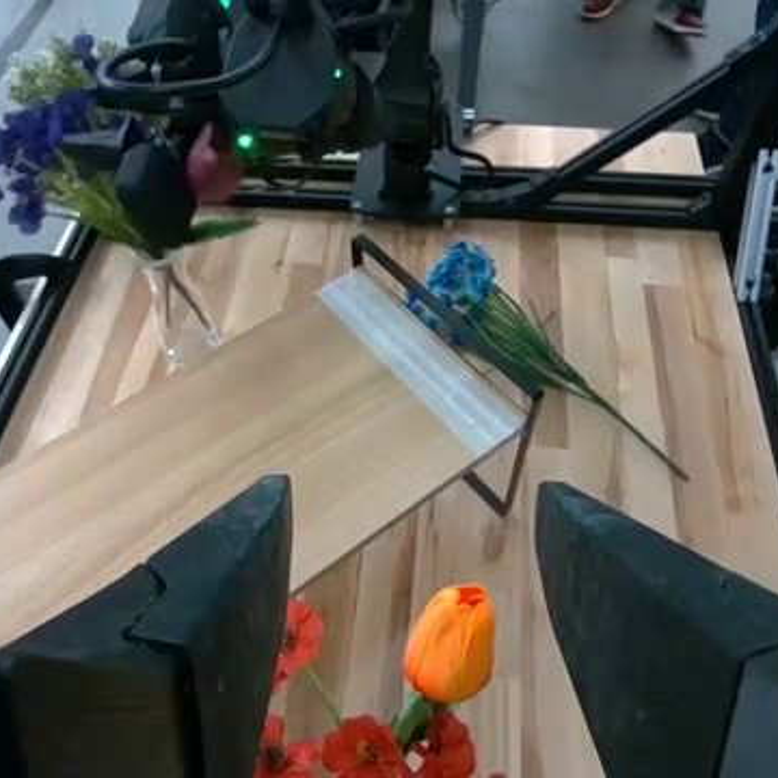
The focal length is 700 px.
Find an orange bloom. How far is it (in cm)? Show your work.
Position in the image: (450, 649)
Endpoints: (449, 588), (449, 703)
Size in pixels = 703 - 588 = 115 px
Real size ≈ 4.1 cm
Depth = focal length · real size / size in pixels = 700 · 4.1 / 115 = 25.0 cm
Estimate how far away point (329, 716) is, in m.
0.52
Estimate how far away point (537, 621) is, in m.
0.56
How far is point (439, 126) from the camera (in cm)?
73.3
